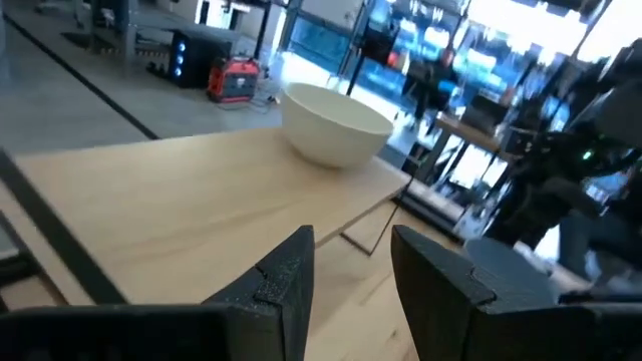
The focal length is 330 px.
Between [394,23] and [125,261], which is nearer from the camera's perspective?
[125,261]

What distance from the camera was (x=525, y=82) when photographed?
3273mm

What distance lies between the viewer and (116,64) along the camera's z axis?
340.6cm

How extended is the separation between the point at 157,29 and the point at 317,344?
158.68 inches

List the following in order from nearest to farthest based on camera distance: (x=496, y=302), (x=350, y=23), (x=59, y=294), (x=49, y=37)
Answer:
(x=496, y=302), (x=59, y=294), (x=49, y=37), (x=350, y=23)

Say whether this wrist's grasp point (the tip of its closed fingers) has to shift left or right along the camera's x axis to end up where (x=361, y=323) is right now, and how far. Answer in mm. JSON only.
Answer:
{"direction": "right", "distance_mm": 40}

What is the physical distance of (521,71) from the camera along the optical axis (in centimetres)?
326.9

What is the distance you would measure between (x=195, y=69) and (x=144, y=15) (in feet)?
2.200

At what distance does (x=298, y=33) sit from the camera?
15.993 ft

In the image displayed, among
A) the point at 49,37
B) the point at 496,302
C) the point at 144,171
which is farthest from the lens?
the point at 49,37

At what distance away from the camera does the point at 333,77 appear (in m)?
4.710

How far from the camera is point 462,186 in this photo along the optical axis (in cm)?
289.7

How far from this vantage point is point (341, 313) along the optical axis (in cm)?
43.2

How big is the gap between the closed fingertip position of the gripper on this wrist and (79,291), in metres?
0.174

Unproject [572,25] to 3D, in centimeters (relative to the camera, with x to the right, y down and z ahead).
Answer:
(229.7, -146.5, 296.8)

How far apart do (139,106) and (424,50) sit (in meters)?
3.114

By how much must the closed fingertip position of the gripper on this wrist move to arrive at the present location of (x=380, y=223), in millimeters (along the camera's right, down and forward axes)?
(106, 61, 554)

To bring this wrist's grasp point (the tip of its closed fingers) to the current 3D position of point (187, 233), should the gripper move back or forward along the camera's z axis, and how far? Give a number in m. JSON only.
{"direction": "forward", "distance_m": 0.142}

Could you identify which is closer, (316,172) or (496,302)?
(496,302)

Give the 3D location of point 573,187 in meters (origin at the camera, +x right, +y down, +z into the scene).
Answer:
(0.291, 0.004, 0.375)

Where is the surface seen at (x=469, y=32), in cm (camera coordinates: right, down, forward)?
(157.6, -163.3, 347.4)

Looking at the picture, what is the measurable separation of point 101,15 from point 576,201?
4.632 metres

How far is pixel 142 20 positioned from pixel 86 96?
1.129 meters

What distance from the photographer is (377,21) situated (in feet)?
13.503

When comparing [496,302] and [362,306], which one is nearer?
[496,302]

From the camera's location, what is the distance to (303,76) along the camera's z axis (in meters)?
5.000

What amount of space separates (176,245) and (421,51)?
4.170 metres
